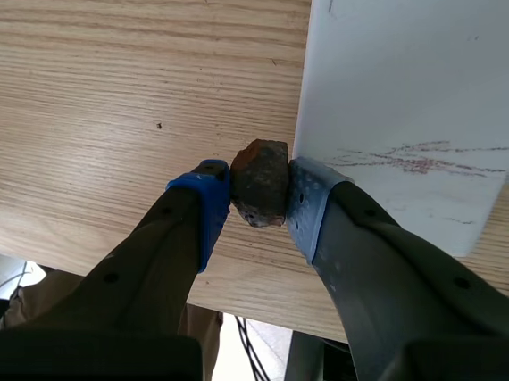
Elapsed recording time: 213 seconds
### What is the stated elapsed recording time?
The stated elapsed recording time is 213 seconds.

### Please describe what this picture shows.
A gripper with two black fingers holds a small, dark brown, rock-like piece above a wooden surface, beside a white plate marked with reddish-brown streaks.

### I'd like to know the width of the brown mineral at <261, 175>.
2.1 centimetres

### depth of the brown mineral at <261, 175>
12.4 centimetres

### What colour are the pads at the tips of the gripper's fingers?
Blue

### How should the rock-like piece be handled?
It should be gripped firmly but gently on opposite sides so that it neither slips nor crumbles.

